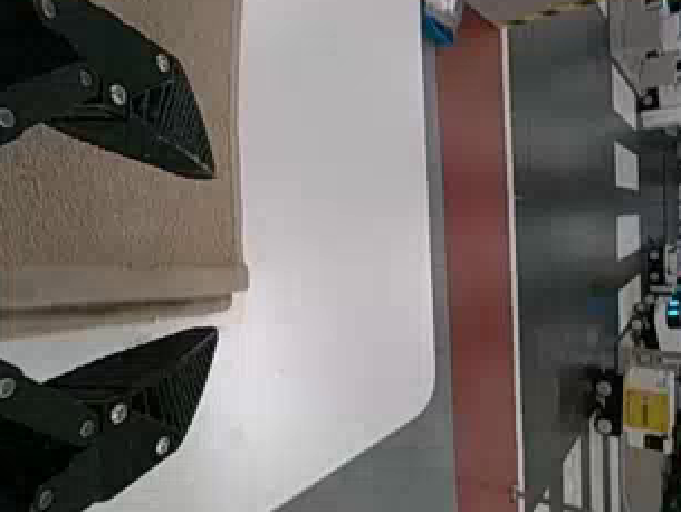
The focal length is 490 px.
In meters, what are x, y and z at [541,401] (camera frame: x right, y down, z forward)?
(1.503, 1.086, 3.493)

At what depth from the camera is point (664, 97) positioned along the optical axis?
741.9 centimetres

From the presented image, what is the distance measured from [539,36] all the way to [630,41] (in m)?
3.223

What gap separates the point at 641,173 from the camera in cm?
739.1

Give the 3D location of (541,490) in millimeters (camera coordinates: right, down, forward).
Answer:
(1479, 1727, 3433)

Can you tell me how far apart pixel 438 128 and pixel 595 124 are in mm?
3565

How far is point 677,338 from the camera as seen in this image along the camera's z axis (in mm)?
5678

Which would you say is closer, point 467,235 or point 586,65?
point 467,235

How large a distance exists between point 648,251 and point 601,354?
12.854 feet

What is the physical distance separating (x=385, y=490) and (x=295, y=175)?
198.2 cm

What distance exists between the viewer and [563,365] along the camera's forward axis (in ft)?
12.872

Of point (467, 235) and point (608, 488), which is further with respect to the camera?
point (608, 488)

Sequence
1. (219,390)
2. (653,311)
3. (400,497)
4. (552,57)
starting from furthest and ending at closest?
(653,311)
(552,57)
(400,497)
(219,390)

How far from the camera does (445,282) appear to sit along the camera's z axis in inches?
93.09

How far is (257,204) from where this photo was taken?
344 millimetres

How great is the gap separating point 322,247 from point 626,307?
6.996m

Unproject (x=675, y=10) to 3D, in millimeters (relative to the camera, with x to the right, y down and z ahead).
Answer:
(4852, -3572, 6481)

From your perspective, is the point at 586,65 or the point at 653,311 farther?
the point at 653,311

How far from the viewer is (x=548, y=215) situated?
3648 millimetres

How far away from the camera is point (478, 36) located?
2680 mm

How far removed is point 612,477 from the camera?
518.8 centimetres

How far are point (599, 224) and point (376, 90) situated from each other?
17.489 feet

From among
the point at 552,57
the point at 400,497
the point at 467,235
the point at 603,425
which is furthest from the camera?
the point at 603,425
